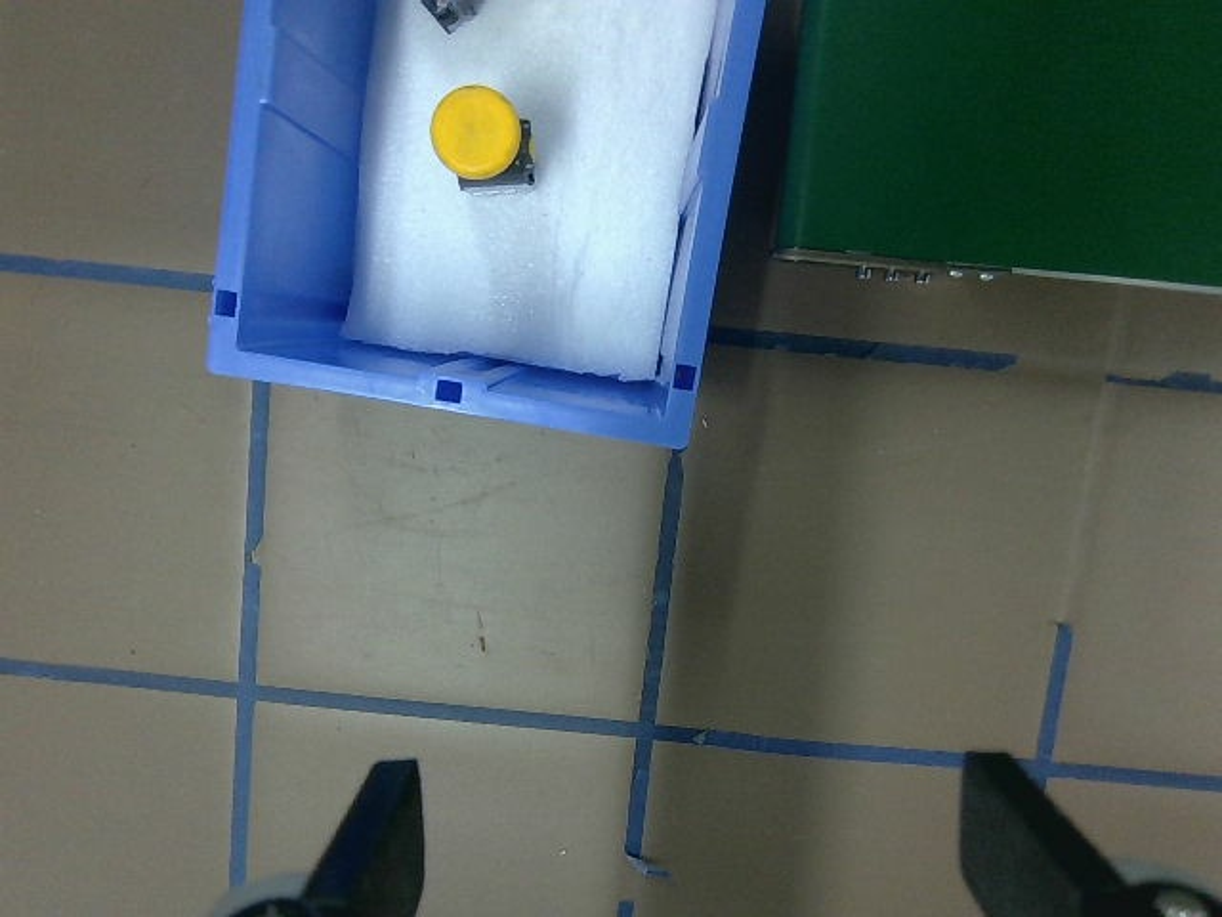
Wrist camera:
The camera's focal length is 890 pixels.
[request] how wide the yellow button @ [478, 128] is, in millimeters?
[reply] roughly 37 mm
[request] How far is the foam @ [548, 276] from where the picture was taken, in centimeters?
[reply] roughly 46.0 cm
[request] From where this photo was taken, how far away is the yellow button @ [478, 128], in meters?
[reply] roughly 0.375 m
